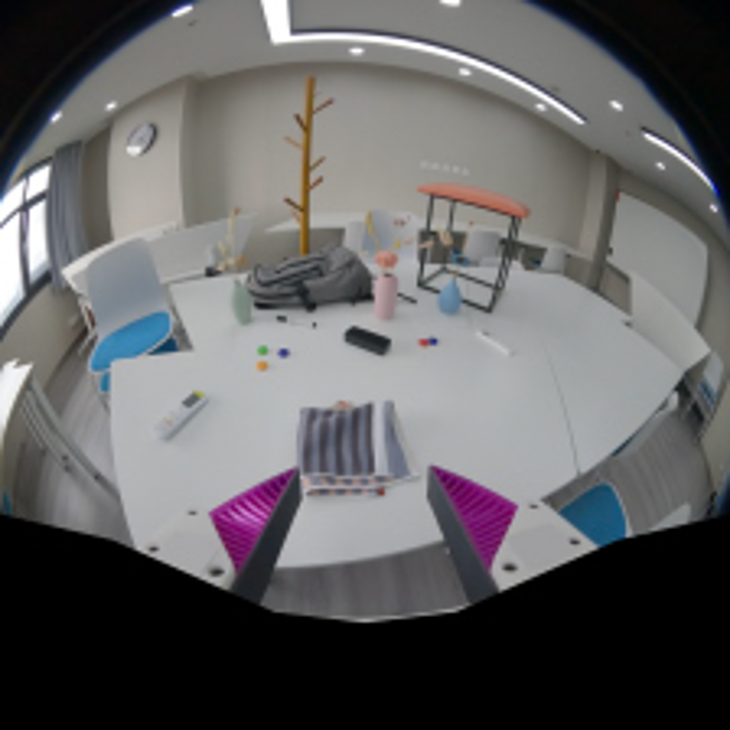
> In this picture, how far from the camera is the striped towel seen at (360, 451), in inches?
20.6 in
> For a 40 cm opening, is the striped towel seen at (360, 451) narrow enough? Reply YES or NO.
YES
